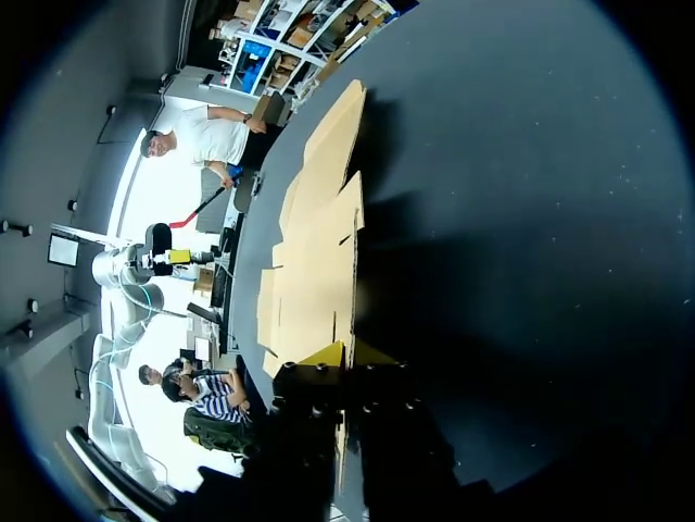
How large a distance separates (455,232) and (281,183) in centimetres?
43.4

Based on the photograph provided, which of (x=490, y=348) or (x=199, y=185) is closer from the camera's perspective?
(x=490, y=348)

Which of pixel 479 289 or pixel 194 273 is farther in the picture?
pixel 194 273

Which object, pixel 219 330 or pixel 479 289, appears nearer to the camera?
pixel 479 289

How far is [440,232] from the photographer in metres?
0.131

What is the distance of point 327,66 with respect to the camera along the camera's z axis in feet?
5.416

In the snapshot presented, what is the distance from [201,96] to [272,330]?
394.1 cm

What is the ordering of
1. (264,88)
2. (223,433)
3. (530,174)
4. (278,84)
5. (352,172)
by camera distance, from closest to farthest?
(530,174), (352,172), (223,433), (278,84), (264,88)

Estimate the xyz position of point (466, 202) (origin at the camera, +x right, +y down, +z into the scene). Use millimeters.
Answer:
(67, -34, 118)

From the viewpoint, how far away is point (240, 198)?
1.642m

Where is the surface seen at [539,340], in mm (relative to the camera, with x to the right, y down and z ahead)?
(85, 36, 72)

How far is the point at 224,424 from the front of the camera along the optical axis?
1280 mm

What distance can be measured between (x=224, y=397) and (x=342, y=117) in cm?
176.2

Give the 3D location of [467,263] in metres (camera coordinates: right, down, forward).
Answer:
(0.064, 0.001, 0.113)

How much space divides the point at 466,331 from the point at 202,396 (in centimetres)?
182.7

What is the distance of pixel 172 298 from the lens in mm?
2478

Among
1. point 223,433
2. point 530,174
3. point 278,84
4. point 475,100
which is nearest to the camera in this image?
point 530,174

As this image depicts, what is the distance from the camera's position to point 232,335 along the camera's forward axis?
51.72 inches

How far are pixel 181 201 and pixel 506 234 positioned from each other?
3.665m

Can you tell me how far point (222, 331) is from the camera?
128.5 centimetres

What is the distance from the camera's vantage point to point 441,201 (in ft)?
0.436

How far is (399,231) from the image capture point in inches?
6.29

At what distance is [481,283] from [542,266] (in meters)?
0.034
